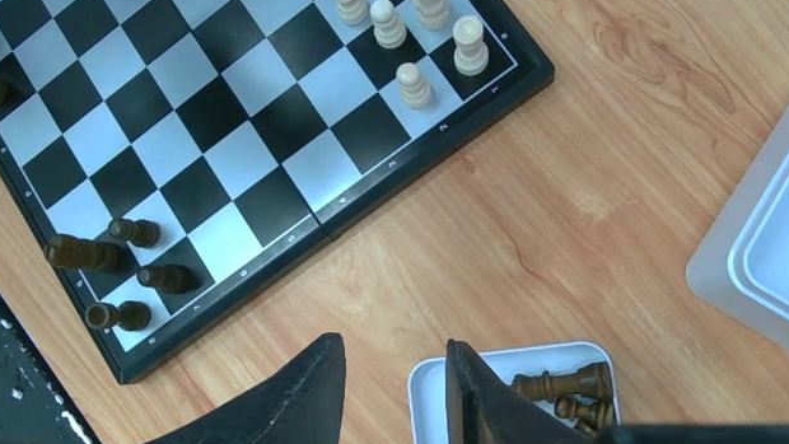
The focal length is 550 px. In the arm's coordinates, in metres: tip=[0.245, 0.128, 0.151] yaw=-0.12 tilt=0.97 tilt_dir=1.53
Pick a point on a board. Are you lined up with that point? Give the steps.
Board: at (204, 115)
Where the gripper would land if lowered straight down: (437, 341)
Offset right in the picture ≈ -0.125 m
Offset up in the picture ≈ 0.124 m
Picture right, in the arm's axes = (cos(yaw), sin(yaw)) = (cos(-0.12), sin(-0.12)) = (0.993, -0.120)
Picture up, in the arm's axes = (-sin(yaw), cos(yaw)) = (0.120, 0.993)
Move = offset right * picture right + offset up * picture up = -0.125 * (0.993, -0.120) + 0.124 * (0.120, 0.993) = (-0.109, 0.138) m
New position = tip + move = (0.245, 0.128) + (-0.109, 0.138) = (0.136, 0.266) m
Length of the move = sqrt((-0.109)^2 + 0.138^2) = 0.176 m
Lined up (within 0.02 m)? 0.176 >= 0.02, so no
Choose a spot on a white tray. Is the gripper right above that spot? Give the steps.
White tray: at (560, 356)
Where the gripper would land if lowered straight down: (437, 341)
Offset right in the picture ≈ 0.062 m
Offset up in the picture ≈ -0.008 m
Picture right, in the arm's axes = (cos(yaw), sin(yaw)) = (cos(-0.12), sin(-0.12)) = (0.993, -0.120)
Picture up, in the arm's axes = (-sin(yaw), cos(yaw)) = (0.120, 0.993)
Move = offset right * picture right + offset up * picture up = 0.062 * (0.993, -0.120) + (-0.008) * (0.120, 0.993) = (0.061, -0.015) m
New position = tip + move = (0.245, 0.128) + (0.061, -0.015) = (0.306, 0.113) m
Length of the move = sqrt(0.061^2 + (-0.015)^2) = 0.063 m
Lined up (within 0.02 m)? 0.063 >= 0.02, so no
